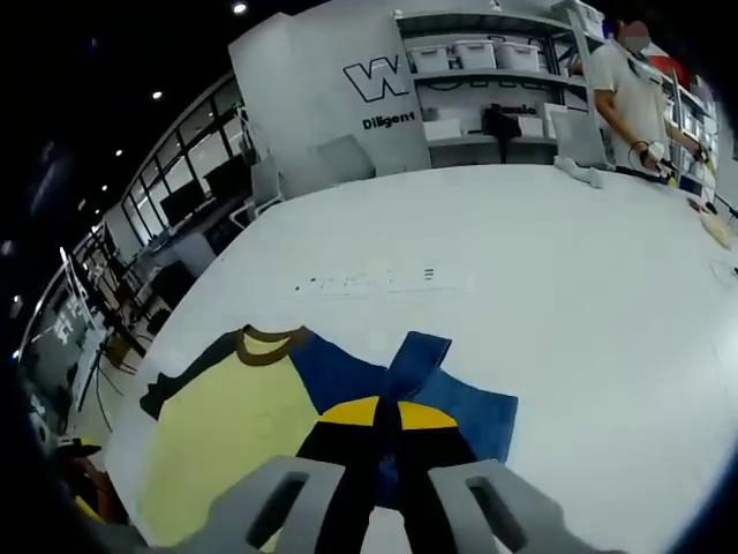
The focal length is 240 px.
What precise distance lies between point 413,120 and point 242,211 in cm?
183.6

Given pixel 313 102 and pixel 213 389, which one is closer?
pixel 213 389

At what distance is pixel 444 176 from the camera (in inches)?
27.32

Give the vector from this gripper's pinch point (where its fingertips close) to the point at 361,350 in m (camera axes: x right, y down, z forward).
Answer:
(-0.037, 0.017, 0.156)

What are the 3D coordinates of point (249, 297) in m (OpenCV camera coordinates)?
(-0.269, 0.016, 0.440)

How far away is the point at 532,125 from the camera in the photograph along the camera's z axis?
4.440 ft

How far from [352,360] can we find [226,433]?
19.5cm

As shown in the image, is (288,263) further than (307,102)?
No

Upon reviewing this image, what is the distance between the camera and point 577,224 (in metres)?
0.361

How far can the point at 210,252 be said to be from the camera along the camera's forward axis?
1.699 m

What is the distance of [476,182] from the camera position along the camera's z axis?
603 millimetres

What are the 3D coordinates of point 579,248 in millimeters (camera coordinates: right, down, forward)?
(336, -70, 311)

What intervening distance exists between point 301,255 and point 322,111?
2.191 metres

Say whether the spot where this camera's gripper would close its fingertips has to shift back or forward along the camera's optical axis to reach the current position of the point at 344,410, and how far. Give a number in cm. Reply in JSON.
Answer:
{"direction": "back", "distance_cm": 3.6}

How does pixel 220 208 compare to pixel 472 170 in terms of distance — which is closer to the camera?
pixel 472 170

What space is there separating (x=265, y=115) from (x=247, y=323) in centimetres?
243.2

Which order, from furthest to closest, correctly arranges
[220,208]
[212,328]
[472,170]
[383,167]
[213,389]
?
[383,167] > [220,208] > [472,170] > [212,328] > [213,389]

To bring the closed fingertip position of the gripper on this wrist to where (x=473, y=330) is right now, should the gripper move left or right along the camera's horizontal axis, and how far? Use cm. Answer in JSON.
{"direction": "right", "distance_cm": 9.3}

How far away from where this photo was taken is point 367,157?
182.8 centimetres

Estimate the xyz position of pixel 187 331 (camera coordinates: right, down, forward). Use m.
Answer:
(-0.443, 0.096, 0.414)

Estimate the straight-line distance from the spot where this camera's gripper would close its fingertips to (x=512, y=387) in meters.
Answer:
0.142

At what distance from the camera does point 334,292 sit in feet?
1.244

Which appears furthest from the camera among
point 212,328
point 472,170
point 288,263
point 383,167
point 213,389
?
point 383,167

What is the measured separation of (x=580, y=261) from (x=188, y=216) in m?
3.208

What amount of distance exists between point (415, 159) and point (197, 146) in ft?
11.332

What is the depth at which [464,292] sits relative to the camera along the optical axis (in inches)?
12.27

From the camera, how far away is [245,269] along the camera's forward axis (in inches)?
21.47
